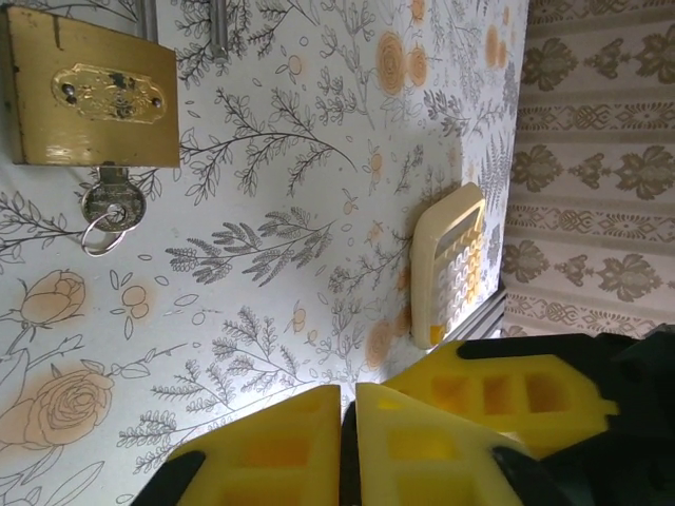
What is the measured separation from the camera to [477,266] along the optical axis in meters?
0.416

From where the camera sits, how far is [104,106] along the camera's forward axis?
0.388 ft

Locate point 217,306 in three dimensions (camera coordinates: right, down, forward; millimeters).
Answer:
(-56, 24, 185)

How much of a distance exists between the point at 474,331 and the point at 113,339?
47.2 cm

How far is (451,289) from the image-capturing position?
0.366m

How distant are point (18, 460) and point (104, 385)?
0.031 m

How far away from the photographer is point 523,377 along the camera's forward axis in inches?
4.16

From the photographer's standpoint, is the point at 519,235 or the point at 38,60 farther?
the point at 519,235

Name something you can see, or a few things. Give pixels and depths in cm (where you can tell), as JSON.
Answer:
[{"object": "cream calculator", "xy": [451, 264], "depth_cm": 35.2}, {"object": "thin wire ring", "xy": [97, 240]}, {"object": "key", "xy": [111, 203], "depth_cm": 13.2}, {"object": "brass padlock", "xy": [90, 100], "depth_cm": 11.5}]

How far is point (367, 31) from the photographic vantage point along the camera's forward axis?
0.245 m

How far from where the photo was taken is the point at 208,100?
0.165 meters

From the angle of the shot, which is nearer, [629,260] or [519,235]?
[629,260]

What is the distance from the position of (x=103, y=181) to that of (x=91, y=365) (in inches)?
2.55

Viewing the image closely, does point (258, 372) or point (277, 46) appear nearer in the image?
point (277, 46)

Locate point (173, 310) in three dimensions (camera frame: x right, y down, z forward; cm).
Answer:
(-6.8, 2.3, 16.7)

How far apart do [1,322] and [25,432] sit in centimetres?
3.8

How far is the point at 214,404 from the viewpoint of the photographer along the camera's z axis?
0.633ft

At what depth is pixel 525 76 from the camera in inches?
22.89
